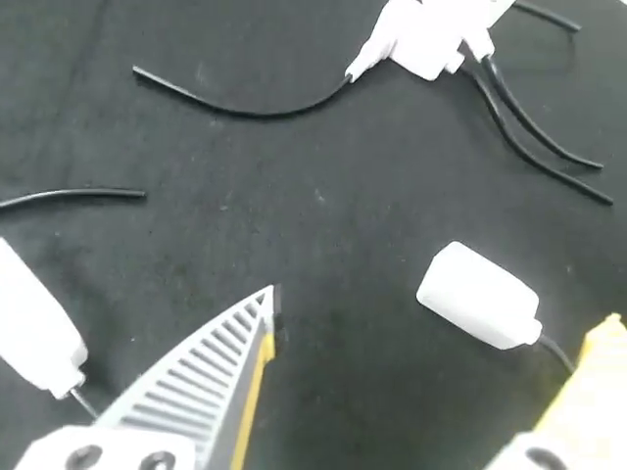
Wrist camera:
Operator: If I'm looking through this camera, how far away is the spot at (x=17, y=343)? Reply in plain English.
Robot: Approximately 5.5 inches.
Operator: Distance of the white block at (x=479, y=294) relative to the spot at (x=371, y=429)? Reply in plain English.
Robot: They're about 3.0 inches apart.
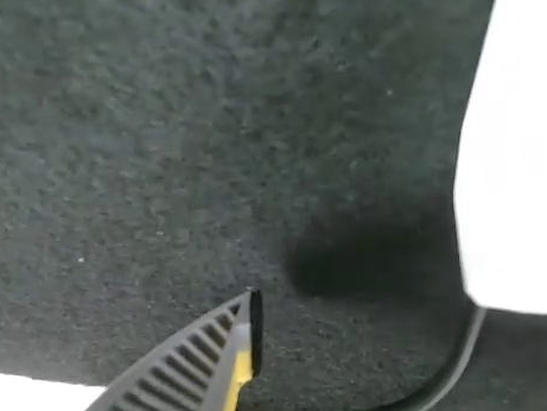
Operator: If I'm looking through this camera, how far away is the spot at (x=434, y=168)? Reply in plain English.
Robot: Approximately 3.9 inches.
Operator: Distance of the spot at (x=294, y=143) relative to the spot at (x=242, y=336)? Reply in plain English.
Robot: They're about 1.6 inches apart.
